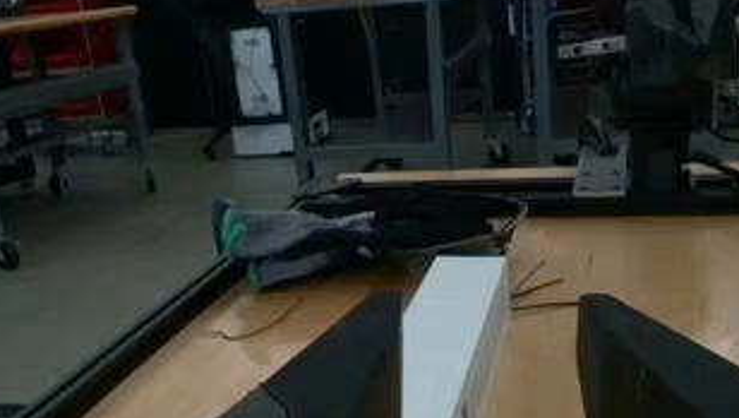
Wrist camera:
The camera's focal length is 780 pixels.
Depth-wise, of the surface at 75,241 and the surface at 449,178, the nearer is the surface at 449,178.
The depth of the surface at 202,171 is 4.01 meters.
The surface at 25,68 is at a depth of 3.59 meters.
